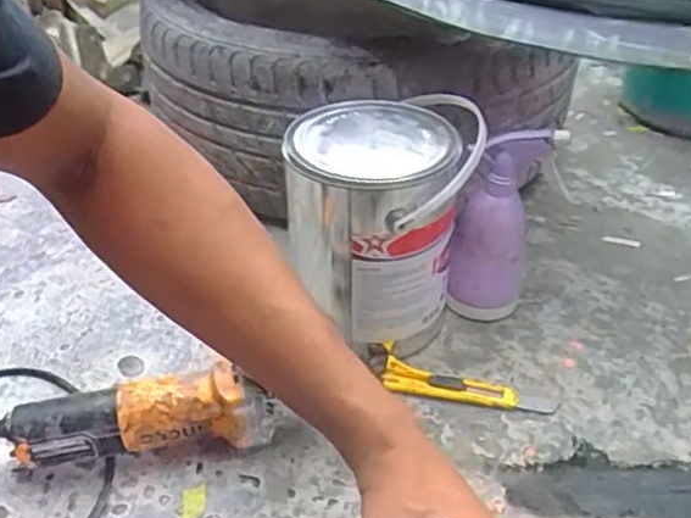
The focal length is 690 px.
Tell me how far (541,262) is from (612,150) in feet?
1.109

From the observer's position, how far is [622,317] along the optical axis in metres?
0.764

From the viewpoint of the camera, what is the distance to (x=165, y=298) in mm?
387

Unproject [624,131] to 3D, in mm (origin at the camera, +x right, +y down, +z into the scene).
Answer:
(456, -208, 1147)

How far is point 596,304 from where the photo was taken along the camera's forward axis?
2.566 feet

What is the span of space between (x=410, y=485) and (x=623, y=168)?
0.848 meters

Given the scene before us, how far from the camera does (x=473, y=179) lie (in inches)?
32.67

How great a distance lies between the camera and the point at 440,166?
0.603 metres

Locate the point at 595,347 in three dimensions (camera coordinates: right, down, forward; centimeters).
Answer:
(26.1, 9.4, 72.5)

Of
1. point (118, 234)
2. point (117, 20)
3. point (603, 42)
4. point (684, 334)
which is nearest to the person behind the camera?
point (118, 234)

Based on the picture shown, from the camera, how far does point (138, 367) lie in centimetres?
68.7

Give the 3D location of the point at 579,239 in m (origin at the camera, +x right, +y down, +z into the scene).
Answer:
(0.296, -0.024, 0.883)

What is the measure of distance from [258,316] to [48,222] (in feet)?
2.131

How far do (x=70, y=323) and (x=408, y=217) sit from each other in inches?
15.91

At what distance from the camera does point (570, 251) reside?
33.87 inches

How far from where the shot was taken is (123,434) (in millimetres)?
571

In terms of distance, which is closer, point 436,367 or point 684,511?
point 684,511

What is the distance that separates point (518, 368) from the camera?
701 mm

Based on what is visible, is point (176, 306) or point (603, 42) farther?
point (603, 42)

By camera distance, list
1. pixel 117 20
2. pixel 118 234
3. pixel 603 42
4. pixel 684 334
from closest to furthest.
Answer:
1. pixel 118 234
2. pixel 603 42
3. pixel 684 334
4. pixel 117 20

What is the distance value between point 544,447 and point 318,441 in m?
0.202

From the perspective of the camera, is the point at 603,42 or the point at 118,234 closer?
the point at 118,234

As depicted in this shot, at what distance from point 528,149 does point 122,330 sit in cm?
45.8
